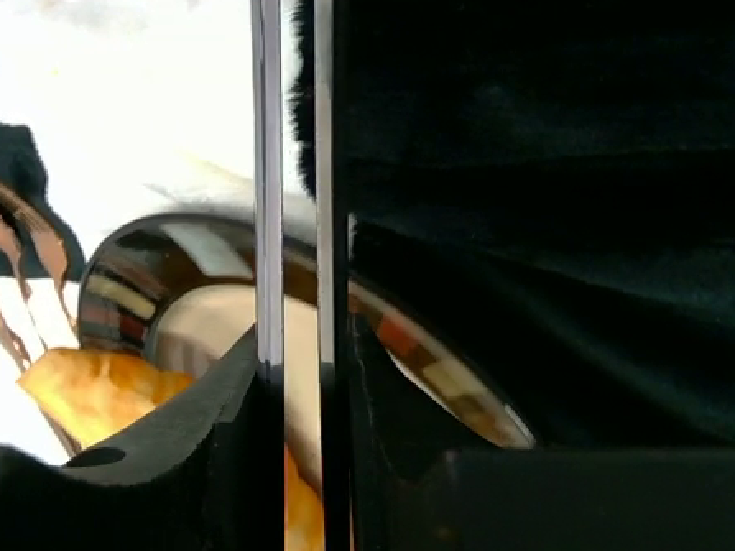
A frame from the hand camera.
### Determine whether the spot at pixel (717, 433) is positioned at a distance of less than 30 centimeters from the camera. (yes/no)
yes

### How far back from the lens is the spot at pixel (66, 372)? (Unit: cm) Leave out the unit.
22.3

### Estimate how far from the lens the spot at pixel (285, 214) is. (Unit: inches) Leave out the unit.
7.2

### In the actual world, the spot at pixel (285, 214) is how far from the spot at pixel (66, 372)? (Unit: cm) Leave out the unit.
10.5

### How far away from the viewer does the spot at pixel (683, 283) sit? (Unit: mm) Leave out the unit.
142

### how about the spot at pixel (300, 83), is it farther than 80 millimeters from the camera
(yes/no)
yes

